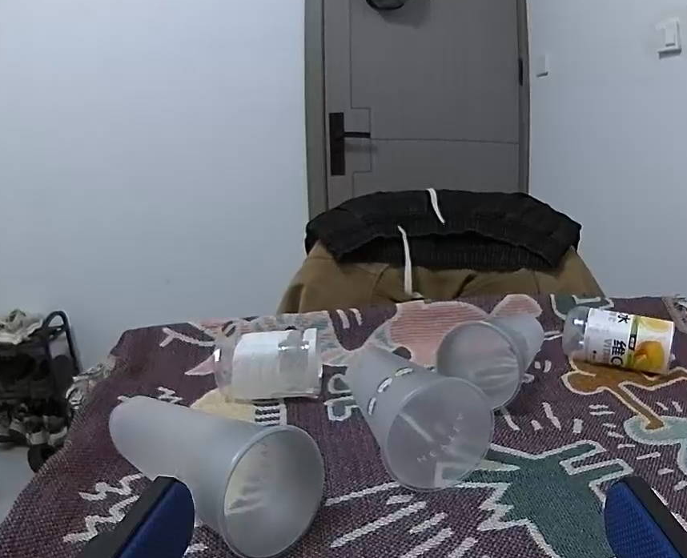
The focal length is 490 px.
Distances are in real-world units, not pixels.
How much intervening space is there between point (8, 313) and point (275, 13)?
61.35 inches

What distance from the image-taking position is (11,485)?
54.36 inches

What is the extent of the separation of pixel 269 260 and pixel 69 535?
1578 millimetres

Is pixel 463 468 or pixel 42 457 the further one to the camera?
pixel 42 457

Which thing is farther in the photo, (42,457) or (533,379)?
(42,457)

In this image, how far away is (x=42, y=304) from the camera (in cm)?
172.1

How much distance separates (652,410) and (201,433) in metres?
0.40

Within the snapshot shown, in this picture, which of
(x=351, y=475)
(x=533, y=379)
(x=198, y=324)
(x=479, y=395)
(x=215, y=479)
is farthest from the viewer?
(x=198, y=324)

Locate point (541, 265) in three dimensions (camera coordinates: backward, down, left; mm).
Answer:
(-772, -27, -327)

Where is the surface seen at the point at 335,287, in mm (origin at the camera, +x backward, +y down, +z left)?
(-814, 14, 14)

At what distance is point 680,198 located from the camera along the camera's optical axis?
1039 mm

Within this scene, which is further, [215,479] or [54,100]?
[54,100]

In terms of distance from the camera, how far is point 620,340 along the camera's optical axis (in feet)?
1.53

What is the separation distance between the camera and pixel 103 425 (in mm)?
389

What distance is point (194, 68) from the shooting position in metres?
1.62

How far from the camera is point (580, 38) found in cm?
137.7

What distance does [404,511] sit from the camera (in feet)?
1.00

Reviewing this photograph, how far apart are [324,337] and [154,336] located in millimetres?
214

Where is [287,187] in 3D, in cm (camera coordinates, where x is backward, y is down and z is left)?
(-177.3, -33.3, 20.5)

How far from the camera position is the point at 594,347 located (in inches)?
19.10

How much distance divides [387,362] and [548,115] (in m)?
1.62

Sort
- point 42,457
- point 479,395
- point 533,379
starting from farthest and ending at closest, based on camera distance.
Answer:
point 42,457
point 533,379
point 479,395

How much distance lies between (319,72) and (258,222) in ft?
1.93
